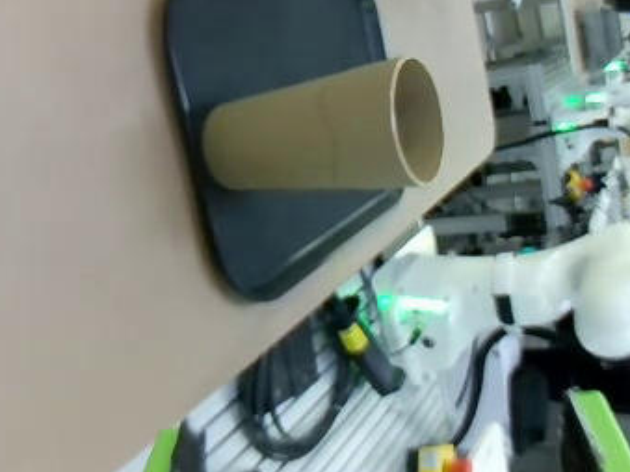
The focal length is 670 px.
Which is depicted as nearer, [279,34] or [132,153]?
[132,153]

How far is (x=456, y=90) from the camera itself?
0.947m

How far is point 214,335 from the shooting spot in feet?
1.599

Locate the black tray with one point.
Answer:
(261, 82)

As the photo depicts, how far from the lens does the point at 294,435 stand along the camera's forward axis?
2.695 feet

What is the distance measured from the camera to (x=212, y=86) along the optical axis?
19.44 inches

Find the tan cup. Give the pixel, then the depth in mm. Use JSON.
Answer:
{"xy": [320, 131], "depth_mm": 419}

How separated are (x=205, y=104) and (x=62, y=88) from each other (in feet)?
0.422

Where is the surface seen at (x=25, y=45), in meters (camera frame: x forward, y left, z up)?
(0.355, 0.168, 0.106)

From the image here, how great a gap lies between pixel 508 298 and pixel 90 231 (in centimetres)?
71.2

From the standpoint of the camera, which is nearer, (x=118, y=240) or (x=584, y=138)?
(x=118, y=240)

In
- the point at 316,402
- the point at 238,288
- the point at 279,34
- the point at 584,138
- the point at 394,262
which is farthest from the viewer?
the point at 584,138

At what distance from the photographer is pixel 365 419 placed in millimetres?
967

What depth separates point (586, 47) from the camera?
2121 millimetres

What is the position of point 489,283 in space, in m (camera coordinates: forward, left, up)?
(0.969, -0.254, -0.072)

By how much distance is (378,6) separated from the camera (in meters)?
0.706

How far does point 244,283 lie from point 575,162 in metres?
1.995

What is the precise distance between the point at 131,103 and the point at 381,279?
2.220ft

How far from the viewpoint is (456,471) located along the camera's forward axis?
3.475ft
